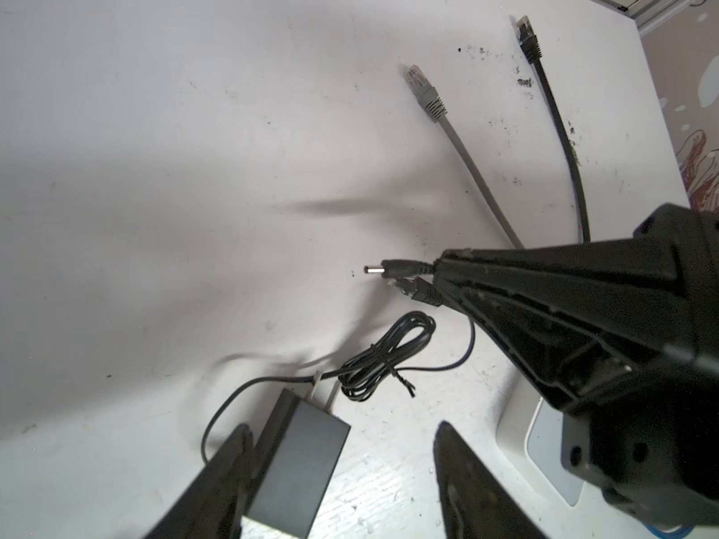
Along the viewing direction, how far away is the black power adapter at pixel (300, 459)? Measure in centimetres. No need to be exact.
~14 cm

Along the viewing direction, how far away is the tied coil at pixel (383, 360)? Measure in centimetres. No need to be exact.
~17 cm

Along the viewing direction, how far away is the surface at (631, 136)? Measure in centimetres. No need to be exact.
~43 cm

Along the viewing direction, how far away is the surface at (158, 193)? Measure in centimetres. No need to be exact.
~15 cm

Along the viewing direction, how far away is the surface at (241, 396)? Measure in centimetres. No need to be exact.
~15 cm

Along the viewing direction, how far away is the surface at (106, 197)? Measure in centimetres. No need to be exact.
~14 cm

